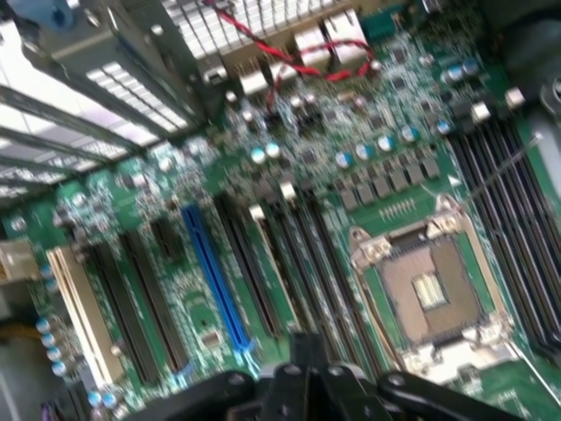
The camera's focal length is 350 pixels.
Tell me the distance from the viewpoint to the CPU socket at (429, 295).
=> 0.207 meters.
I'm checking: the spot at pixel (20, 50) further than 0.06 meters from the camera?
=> Yes.
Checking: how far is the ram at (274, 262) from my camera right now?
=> 0.207 meters.
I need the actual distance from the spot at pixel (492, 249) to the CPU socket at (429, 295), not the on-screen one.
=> 0.046 meters.
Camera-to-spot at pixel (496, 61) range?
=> 0.206 meters.
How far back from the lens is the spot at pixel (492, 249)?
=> 0.206 meters.
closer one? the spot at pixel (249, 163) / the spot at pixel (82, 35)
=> The spot at pixel (82, 35).
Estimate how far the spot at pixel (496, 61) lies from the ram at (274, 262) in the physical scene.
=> 0.180 meters.
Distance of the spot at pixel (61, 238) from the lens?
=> 0.214 meters.
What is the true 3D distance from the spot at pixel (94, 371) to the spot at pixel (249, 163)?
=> 0.152 meters.
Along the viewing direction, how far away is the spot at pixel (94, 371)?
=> 0.199 meters.
